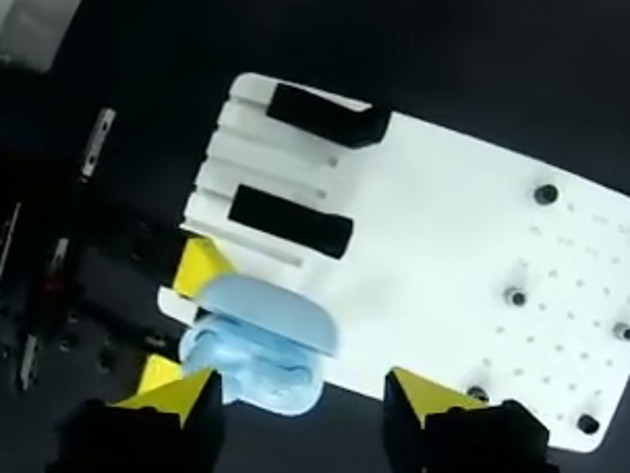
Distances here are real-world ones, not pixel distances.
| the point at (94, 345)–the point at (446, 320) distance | 18.0 cm. |
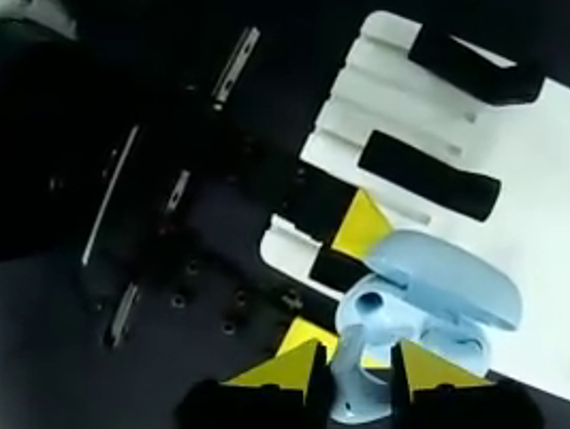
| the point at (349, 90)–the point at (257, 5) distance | 9.0 cm. |
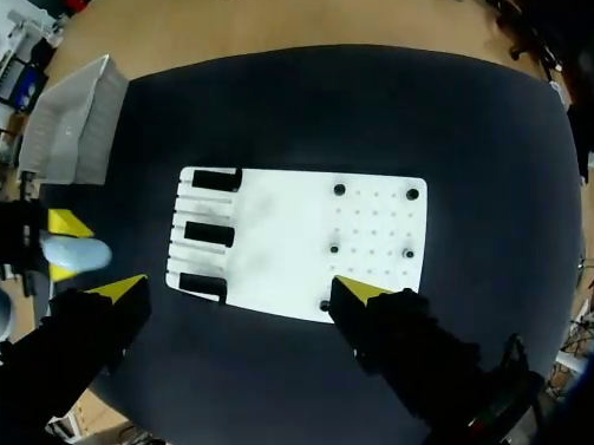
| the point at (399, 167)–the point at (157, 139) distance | 33.2 cm. |
